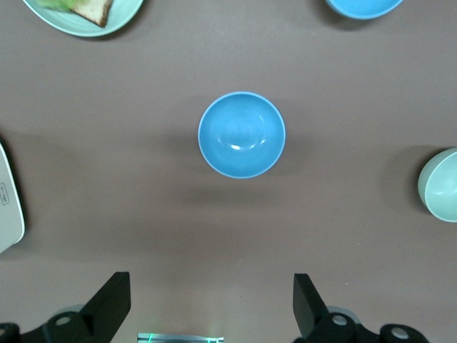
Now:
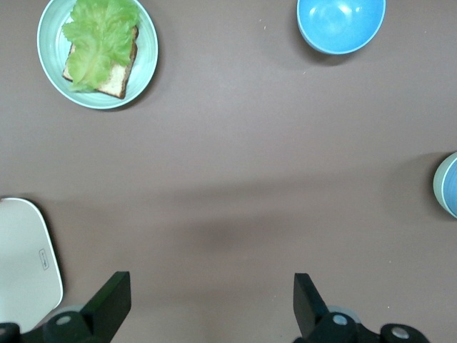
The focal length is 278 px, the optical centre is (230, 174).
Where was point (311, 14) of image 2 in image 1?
out of view
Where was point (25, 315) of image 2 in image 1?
out of view
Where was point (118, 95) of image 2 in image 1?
[97, 22]
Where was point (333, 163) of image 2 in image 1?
[323, 139]
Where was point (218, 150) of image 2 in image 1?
[205, 105]
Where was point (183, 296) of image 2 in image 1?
[150, 248]
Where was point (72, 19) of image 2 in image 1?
out of view
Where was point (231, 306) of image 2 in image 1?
[197, 264]
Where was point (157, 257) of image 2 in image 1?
[127, 208]
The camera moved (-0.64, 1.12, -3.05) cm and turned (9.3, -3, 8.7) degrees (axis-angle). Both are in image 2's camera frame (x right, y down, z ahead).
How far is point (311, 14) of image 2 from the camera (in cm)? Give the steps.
Match in image 1: out of view, so can't triangulate
Estimated depth ≈ 45.3 cm
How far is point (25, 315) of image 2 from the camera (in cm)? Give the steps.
Match in image 1: out of view, so can't triangulate
Estimated depth ≈ 44.4 cm
